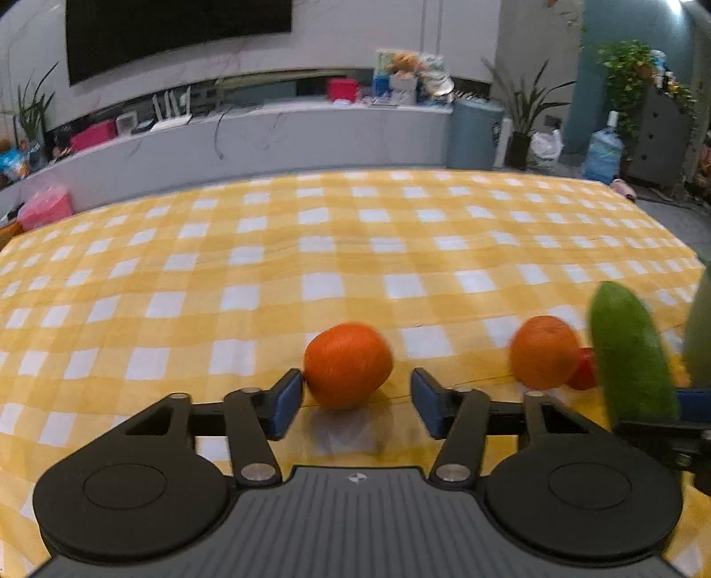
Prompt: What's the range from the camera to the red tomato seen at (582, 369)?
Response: Approx. 0.17 metres

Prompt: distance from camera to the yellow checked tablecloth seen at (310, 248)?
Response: Approx. 0.28 metres

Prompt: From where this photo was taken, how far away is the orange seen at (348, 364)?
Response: Approx. 0.15 metres

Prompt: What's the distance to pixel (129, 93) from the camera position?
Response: Approx. 1.21 metres

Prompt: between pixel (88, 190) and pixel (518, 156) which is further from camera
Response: Pixel (518, 156)

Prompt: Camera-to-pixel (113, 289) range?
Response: Approx. 0.24 metres

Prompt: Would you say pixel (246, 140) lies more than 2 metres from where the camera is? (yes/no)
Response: No

